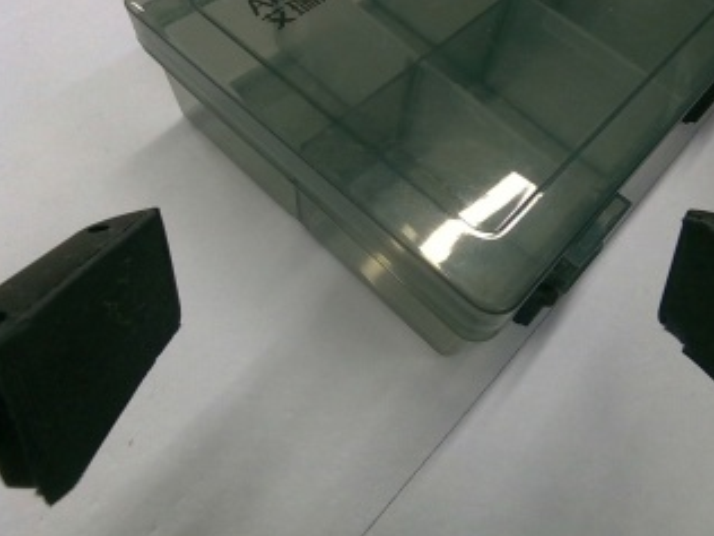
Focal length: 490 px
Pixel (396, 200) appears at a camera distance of 4.6 inches.
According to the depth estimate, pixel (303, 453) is 5.3 inches from the camera.
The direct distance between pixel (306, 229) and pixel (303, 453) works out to 2.7 inches.
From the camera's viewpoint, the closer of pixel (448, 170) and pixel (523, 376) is pixel (448, 170).
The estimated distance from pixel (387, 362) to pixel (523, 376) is 1.6 inches.
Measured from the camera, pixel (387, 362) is 5.7 inches away.
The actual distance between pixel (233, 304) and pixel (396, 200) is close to 2.5 inches.
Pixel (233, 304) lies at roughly 5.9 inches from the camera.
